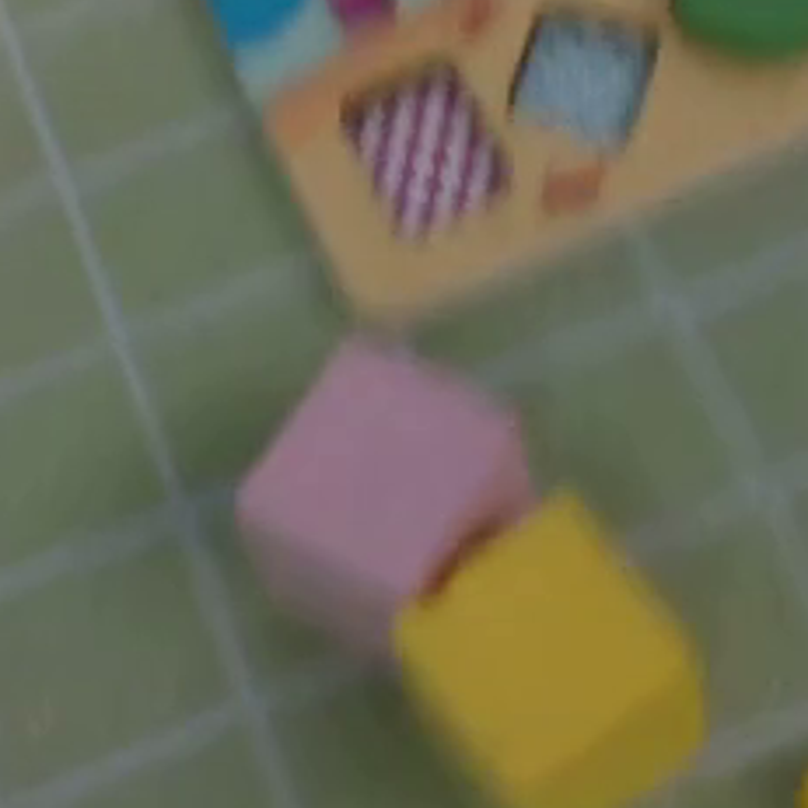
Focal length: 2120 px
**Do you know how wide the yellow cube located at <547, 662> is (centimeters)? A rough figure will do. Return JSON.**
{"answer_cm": 4}

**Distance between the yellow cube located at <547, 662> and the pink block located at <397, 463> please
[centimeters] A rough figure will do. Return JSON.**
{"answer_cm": 5}

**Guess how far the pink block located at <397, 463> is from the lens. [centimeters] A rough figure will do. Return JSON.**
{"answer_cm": 36}

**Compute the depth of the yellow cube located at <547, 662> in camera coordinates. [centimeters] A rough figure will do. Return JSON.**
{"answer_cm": 34}

